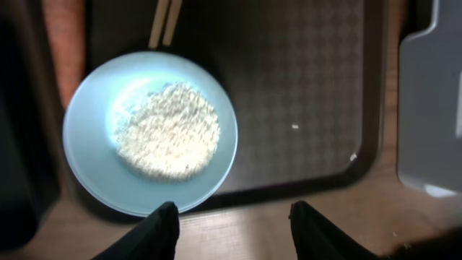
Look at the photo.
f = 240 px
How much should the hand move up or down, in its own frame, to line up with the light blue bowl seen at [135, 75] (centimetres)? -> up 3.0 centimetres
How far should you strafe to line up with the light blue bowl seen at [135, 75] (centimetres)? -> left 7.6 centimetres
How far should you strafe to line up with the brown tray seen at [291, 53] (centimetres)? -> right 5.5 centimetres
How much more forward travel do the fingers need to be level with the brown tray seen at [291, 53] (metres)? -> 0.159 metres
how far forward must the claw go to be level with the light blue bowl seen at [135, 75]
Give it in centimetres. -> 11.3 centimetres
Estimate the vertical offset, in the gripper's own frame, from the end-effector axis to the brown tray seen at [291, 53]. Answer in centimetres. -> up 4.1 centimetres
